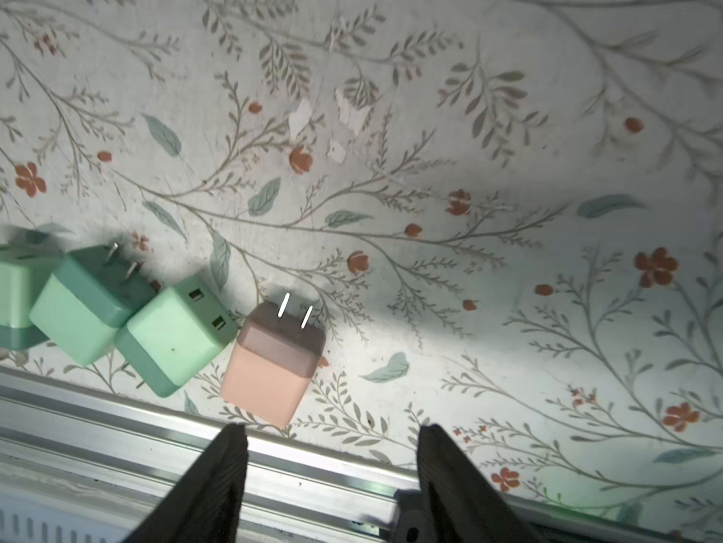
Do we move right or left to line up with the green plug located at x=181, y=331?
left
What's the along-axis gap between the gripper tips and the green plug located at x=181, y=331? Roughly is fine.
approx. 2 inches
